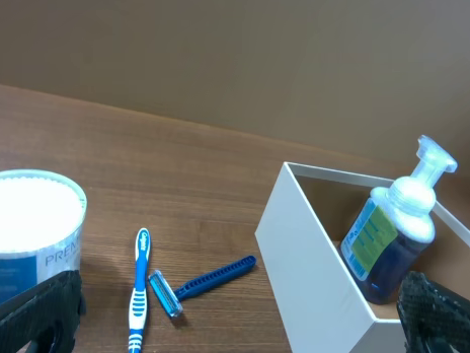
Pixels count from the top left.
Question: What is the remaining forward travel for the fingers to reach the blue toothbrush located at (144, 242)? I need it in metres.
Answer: ~0.183 metres.

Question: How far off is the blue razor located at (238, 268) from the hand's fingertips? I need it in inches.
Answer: ~9.3 inches.

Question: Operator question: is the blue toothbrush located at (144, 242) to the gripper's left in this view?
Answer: Yes.

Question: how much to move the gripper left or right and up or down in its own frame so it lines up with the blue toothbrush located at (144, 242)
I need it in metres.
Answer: Left 0.096 metres and down 0.129 metres.

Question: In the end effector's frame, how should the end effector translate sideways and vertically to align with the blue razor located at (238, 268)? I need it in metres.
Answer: Left 0.005 metres and down 0.155 metres.

